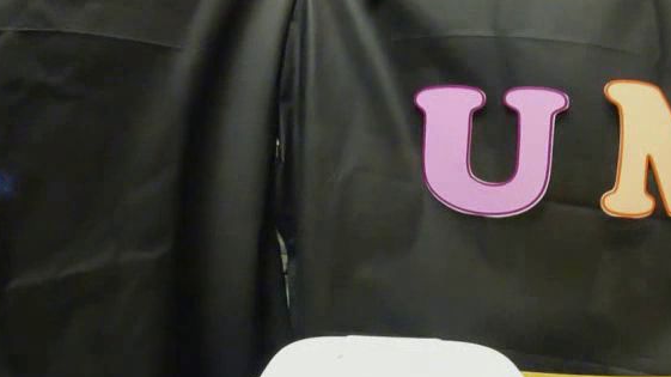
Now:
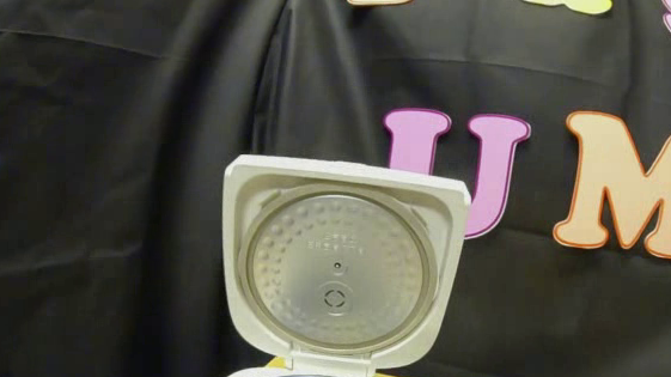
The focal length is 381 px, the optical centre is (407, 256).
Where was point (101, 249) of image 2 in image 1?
[129, 250]
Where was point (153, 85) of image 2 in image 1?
[171, 76]
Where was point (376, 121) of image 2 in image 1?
[406, 101]
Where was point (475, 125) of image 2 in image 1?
[511, 98]
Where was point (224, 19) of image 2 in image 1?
[237, 8]
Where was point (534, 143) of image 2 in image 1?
[572, 113]
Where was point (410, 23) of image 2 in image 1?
[432, 1]
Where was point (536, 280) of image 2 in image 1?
[585, 254]
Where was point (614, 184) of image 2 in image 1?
[656, 152]
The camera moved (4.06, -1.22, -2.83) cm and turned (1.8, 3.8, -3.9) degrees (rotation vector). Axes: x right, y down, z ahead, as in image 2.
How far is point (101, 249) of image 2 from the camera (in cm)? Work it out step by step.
In image 1: (129, 250)
Lens distortion: too large to triangulate
Depth by eye ≈ 44.3 cm
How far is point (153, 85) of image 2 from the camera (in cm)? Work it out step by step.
In image 1: (171, 76)
Lens distortion: too large to triangulate
Depth by eye ≈ 46.5 cm
